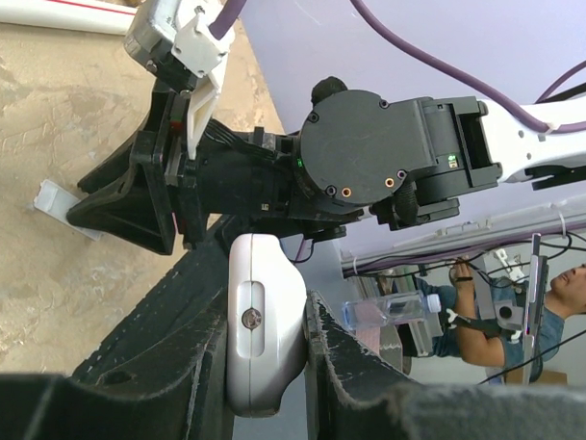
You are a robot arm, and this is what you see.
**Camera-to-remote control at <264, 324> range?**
The remote control at <264, 324> sits about 11.3 centimetres away.

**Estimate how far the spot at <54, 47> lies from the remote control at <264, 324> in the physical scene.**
Approximately 32.8 centimetres.

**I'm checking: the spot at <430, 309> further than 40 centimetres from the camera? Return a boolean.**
True

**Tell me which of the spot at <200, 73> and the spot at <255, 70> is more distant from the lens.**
Probably the spot at <255, 70>.

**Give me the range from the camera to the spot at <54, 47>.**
That's 32.9 centimetres.

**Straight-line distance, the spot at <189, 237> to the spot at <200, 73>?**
They're about 12.1 centimetres apart.

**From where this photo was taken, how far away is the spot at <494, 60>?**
66.2 centimetres or so.

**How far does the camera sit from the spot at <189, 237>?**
Approximately 28.5 centimetres.

